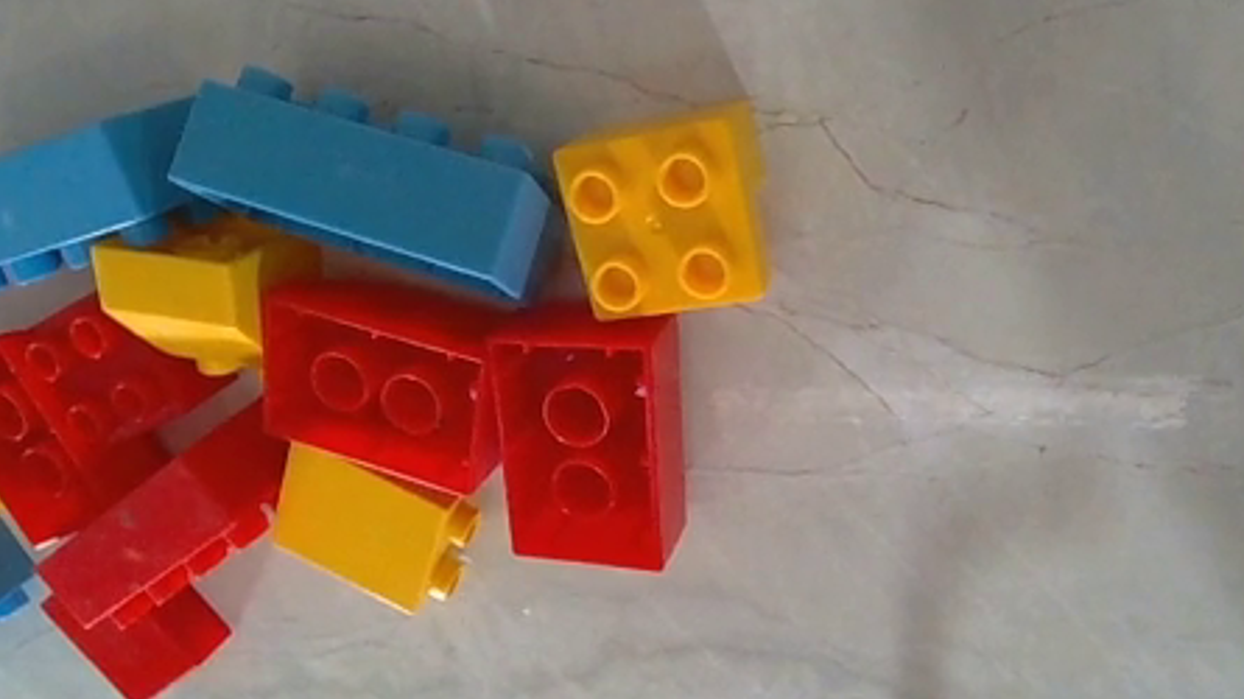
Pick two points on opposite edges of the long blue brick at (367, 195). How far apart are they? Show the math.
Physical span ≈ 2.2 cm
Endpoints: (350, 250), (388, 130)
Span in pixels = √((388 − 350)² + (250 − 130)²) = 126 px
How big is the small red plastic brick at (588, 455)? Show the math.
Physical span ≈ 5.0 cm
Endpoints: (582, 305), (593, 562)
Span in pixels = √((593 − 582)² + (562 − 305)²) = 257 px
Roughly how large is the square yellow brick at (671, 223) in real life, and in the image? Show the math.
Physical span ≈ 3.2 cm
Endpoints: (650, 123), (690, 309)
Span in pixels = √((690 − 650)² + (309 − 123)²) = 190 px
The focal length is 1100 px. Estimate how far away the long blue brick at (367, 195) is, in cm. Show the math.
Distance from the camera = focal length × physical span / span in pixels = 1100 × 2.2 / 126 = 19.2 cm
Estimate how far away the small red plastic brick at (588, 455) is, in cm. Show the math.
Distance from the camera = focal length × physical span / span in pixels = 1100 × 5.0 / 257 = 21.4 cm
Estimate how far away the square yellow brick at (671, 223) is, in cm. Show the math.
Distance from the camera = focal length × physical span / span in pixels = 1100 × 3.2 / 190 = 18.5 cm
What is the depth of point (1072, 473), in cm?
20.4
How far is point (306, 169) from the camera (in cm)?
19.0
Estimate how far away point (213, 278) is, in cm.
20.6
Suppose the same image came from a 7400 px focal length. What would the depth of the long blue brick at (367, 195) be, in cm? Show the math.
Distance from the camera = focal length × physical span / span in pixels = 7400 × 2.2 / 126 = 129.2 cm
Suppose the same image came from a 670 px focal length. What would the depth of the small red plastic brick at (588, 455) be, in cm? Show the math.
Distance from the camera = focal length × physical span / span in pixels = 670 × 5.0 / 257 = 13.0 cm
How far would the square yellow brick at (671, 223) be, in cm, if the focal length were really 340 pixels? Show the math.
Distance from the camera = focal length × physical span / span in pixels = 340 × 3.2 / 190 = 5.7 cm
